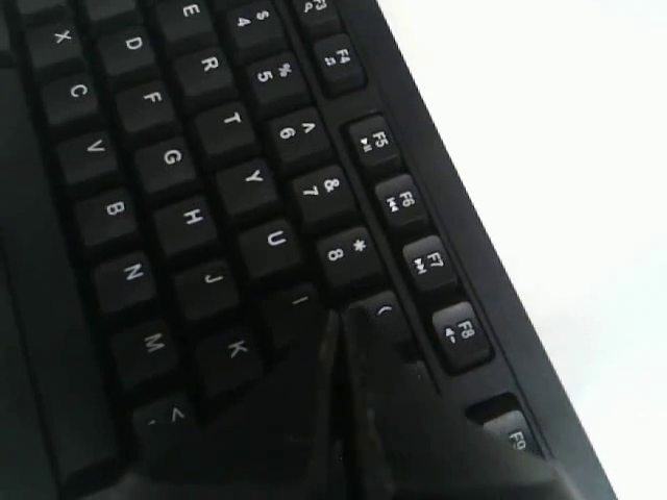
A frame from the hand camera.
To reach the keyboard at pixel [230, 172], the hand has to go left.
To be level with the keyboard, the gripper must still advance 3.7 cm.
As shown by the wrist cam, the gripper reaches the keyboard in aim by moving up.
